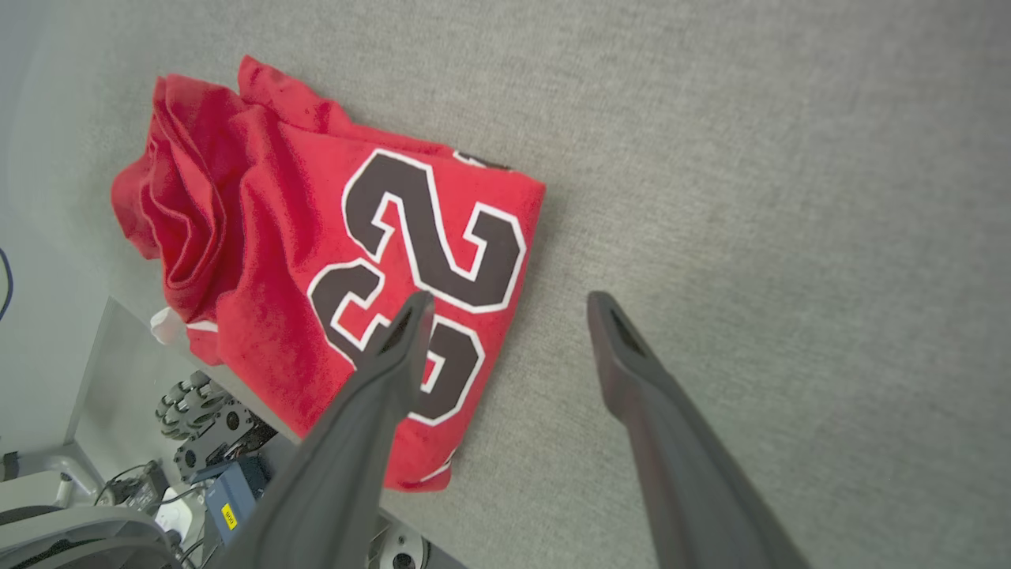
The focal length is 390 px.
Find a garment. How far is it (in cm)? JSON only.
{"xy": [306, 214], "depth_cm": 17.8}
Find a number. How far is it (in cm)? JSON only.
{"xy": [391, 180], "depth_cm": 16.1}
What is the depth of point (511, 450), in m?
0.179
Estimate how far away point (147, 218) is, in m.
0.178
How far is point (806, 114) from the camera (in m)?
0.141
